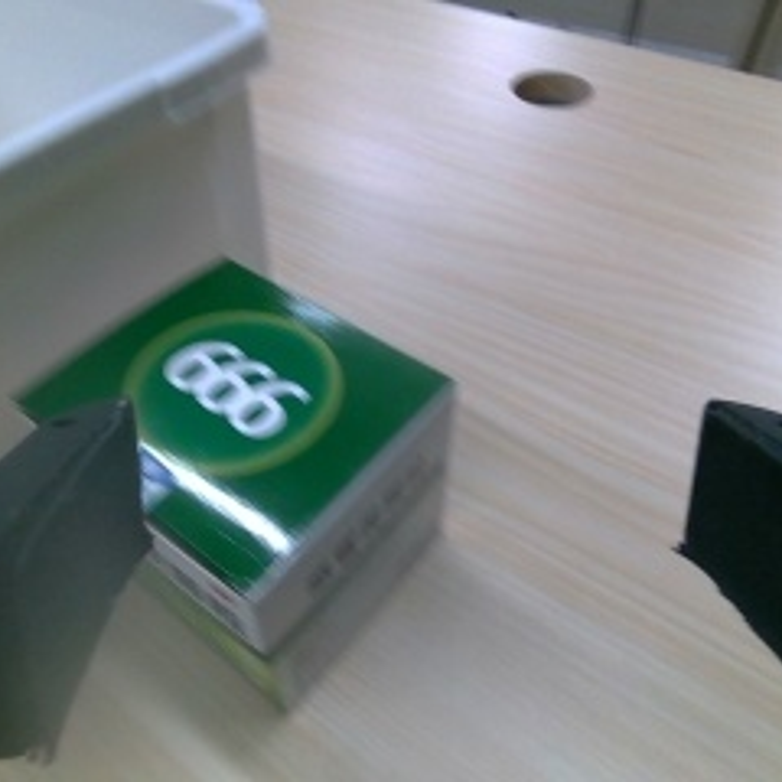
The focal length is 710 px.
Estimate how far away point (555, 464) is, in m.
0.257
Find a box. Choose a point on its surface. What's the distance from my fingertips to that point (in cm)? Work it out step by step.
Where the fingertips would meet: at (406, 431), depth ≈ 11.2 cm
Box: at (291, 415), depth ≈ 17.1 cm
Ahead = object depth − fingertip depth = 17.1 − 11.2 = 5.9 cm
Right of the fingertips ≈ -2.3 cm
Down from the fingertips ≈ 0.0 cm
Distance = √(ahead² + right² + down²) = √(5.9² + (-2.3)² + 0.0²) = 6.3 cm
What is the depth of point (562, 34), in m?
0.486
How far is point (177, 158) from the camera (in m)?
0.197
